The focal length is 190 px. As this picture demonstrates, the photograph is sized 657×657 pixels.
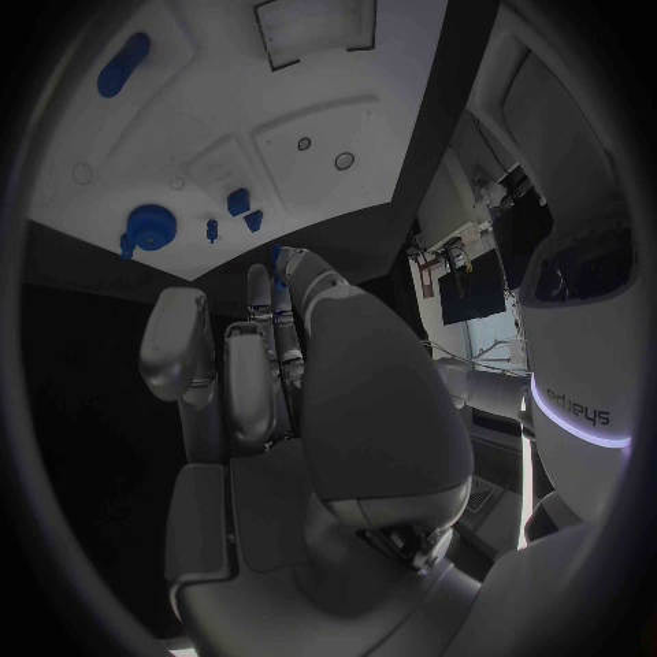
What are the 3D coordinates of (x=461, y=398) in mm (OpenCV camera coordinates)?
(388, 162, 418)

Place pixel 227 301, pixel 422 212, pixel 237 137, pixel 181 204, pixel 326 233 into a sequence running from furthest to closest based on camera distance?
pixel 422 212 → pixel 227 301 → pixel 326 233 → pixel 181 204 → pixel 237 137

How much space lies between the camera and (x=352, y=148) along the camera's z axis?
15.3 centimetres

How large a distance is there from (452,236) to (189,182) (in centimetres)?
136.2

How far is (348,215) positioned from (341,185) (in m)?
0.07

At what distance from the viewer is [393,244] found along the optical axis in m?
0.43

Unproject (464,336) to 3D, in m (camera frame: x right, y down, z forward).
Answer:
(2.566, 0.126, 2.786)

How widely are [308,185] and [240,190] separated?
77 mm

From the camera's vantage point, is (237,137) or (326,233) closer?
(237,137)

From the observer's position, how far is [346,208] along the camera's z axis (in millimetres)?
255

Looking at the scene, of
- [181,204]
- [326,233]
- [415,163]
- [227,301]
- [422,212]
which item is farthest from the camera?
[422,212]

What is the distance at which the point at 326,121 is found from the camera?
0.392 ft

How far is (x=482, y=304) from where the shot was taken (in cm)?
95.4

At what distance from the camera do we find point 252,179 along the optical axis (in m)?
0.16

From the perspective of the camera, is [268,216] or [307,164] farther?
[268,216]

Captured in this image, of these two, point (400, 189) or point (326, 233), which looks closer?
point (400, 189)

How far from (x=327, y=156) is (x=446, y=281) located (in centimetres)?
143.6

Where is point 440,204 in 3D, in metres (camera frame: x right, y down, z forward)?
(0.773, -0.657, 0.981)

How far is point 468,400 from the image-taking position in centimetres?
40.4

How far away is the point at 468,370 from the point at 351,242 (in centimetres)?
42.8

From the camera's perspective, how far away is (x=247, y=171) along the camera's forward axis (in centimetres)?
14.7

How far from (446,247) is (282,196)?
1.34m

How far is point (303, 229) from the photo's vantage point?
0.28m
